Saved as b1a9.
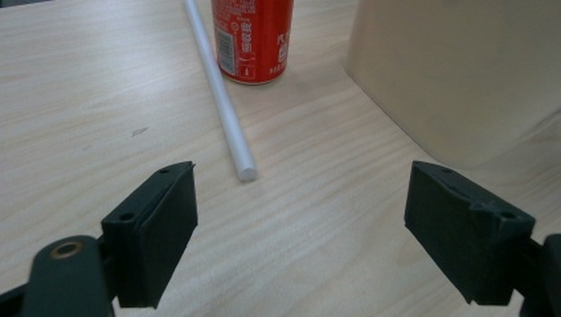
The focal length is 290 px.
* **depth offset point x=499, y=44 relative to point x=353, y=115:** -83 millimetres
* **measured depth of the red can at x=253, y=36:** 192 millimetres
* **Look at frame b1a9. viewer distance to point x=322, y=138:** 203 millimetres
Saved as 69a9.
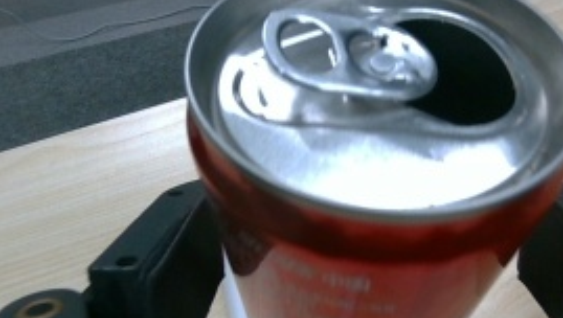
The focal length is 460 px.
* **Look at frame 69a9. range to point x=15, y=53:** 1400 millimetres
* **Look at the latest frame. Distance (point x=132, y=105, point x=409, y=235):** 1259 millimetres
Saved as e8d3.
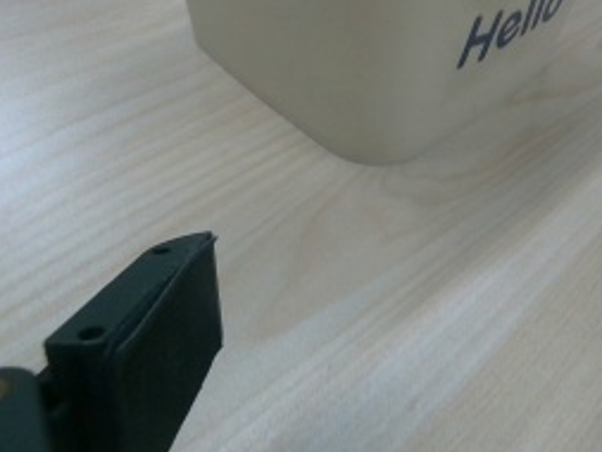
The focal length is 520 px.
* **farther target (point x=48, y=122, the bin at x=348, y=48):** point x=48, y=122
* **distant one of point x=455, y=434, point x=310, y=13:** point x=310, y=13
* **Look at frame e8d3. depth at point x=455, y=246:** 183 millimetres
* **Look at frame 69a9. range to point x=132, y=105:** 1241 millimetres
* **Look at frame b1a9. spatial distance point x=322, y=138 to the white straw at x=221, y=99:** 78 millimetres
